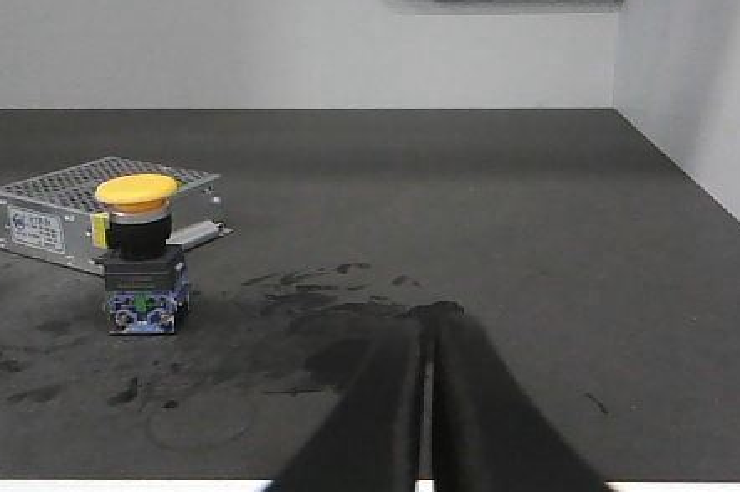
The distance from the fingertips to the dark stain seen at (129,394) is 29 cm.
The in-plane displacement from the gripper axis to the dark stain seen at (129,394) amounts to 13 cm to the left and 15 cm down.
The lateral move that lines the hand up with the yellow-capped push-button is 14 cm to the left.
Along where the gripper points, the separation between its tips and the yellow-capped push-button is 27 cm.
